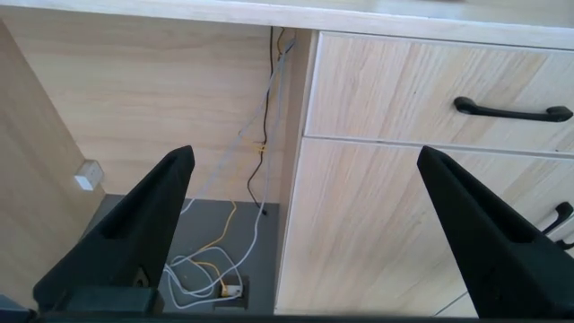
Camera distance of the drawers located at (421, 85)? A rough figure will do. 32 cm
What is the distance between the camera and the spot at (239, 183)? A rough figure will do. 120 cm
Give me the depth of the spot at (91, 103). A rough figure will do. 96 cm
